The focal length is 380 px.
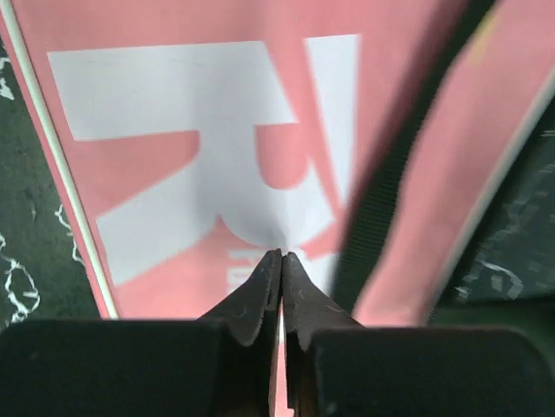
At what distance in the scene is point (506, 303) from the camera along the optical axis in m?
0.22

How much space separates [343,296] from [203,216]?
0.08m

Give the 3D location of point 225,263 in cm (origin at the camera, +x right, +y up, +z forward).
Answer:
(-2.2, -2.4, 16.1)

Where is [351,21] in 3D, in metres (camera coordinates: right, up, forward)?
(0.025, 0.064, 0.129)

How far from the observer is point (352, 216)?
0.541 feet

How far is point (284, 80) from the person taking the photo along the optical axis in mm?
133

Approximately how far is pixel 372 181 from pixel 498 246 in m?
0.10

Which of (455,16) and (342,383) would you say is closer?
(342,383)

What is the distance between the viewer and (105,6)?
0.12m

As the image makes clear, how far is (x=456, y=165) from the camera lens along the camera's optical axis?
0.550ft

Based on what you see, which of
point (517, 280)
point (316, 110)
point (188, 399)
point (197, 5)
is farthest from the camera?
point (517, 280)

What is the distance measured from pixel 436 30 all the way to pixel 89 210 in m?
0.14

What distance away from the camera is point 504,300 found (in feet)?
0.74

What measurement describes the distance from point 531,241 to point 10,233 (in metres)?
0.25

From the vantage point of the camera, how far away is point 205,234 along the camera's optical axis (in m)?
0.15

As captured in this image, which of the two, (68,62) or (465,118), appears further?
(465,118)

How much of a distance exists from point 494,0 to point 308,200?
0.10m

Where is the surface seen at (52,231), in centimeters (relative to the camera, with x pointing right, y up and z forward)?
(-8.9, -0.9, 15.0)

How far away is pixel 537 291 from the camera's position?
0.748ft

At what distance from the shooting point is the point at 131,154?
0.14m

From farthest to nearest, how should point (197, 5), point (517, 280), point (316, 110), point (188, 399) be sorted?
point (517, 280)
point (316, 110)
point (197, 5)
point (188, 399)

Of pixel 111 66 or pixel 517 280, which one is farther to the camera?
pixel 517 280

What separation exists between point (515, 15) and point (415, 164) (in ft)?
0.22
